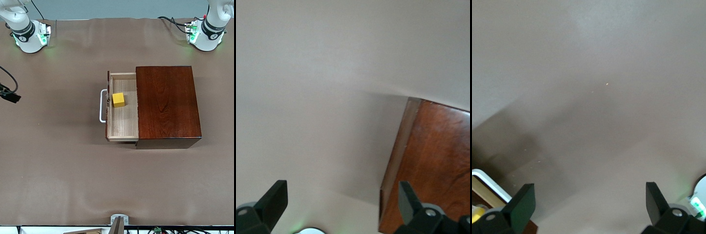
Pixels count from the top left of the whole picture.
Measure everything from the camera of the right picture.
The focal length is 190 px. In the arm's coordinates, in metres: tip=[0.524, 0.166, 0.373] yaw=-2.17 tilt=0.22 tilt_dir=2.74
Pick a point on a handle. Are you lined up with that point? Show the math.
Handle: at (488, 182)
Where the gripper would land: (591, 94)
Offset right in the image ≈ -0.237 m
Offset up in the image ≈ -0.160 m
Image right, in the arm's axes = (cos(yaw), sin(yaw)) = (cos(-2.17), sin(-2.17)) = (-0.564, -0.826)
Image up, in the arm's axes = (-sin(yaw), cos(yaw)) = (0.826, -0.564)
Move = offset right × image right + offset up × image up = -0.237 × (-0.564, -0.826) + (-0.160) × (0.826, -0.564) = (0.002, 0.286) m
Target = tip + move = (0.524, 0.166) + (0.002, 0.286) = (0.526, 0.452) m
Length of the move = √(0.002² + 0.286²) = 0.286 m
Lined up (within 0.02 m)? 0.286 ≥ 0.02, so no
